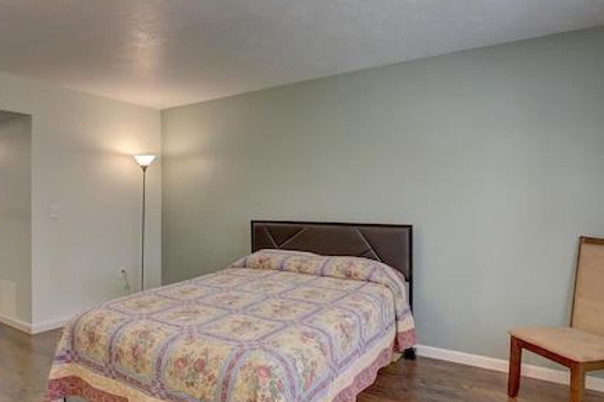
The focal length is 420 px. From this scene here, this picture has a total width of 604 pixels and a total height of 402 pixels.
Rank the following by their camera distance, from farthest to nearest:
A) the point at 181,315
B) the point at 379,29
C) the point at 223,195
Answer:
1. the point at 223,195
2. the point at 379,29
3. the point at 181,315

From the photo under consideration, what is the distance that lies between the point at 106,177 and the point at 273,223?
75.5 inches

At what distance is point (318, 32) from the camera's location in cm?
291

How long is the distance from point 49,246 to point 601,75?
4678mm

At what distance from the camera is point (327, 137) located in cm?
399

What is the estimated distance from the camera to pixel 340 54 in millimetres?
3389

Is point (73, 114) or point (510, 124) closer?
point (510, 124)

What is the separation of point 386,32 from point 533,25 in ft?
3.10

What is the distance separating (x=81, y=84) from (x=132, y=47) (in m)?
1.23

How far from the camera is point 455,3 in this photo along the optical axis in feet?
8.52

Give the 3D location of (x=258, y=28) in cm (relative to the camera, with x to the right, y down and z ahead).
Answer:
(-30, -115, 277)

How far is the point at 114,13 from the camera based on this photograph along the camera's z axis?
2409 millimetres

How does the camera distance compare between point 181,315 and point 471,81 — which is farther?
point 471,81

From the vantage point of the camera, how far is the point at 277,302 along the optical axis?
2.65m

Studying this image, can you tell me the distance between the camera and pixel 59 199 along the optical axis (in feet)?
12.9

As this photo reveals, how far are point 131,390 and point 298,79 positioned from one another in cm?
303

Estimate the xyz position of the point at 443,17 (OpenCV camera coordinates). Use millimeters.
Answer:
(873, -1161, 2780)

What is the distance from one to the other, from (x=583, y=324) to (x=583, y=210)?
75 centimetres

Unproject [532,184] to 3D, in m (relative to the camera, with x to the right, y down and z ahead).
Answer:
(1.61, -0.12, 3.23)

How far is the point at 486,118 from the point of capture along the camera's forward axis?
3.36m

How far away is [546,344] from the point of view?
263cm

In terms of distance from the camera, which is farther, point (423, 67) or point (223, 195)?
point (223, 195)

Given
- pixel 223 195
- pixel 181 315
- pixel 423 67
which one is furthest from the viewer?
pixel 223 195
